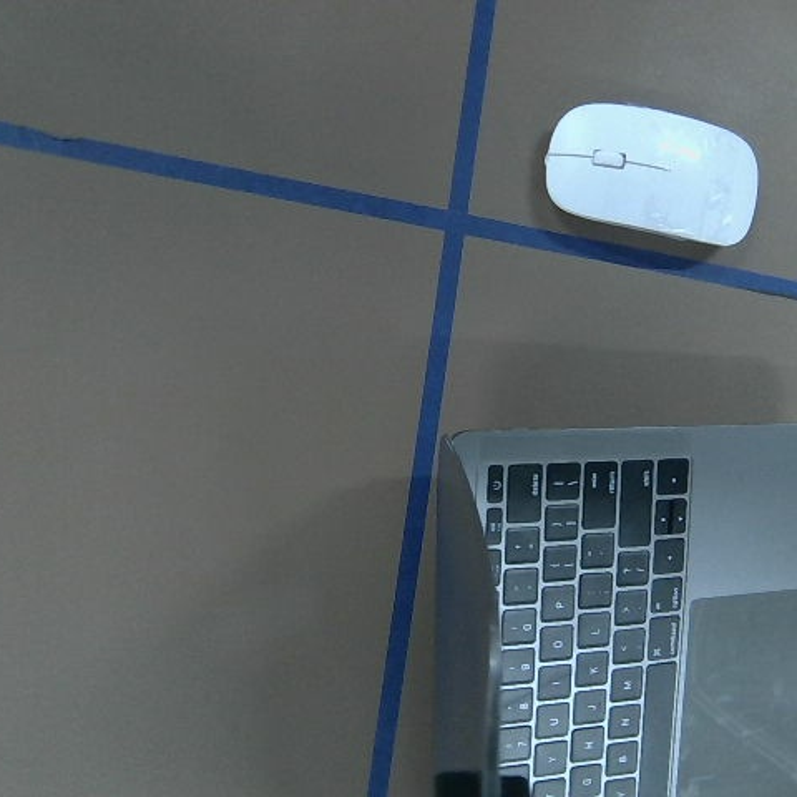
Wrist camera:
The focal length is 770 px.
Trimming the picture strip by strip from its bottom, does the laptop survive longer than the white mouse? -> no
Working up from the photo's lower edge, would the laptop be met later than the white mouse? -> no
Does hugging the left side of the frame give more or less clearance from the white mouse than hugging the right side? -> more
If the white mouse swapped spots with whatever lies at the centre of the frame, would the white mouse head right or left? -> left
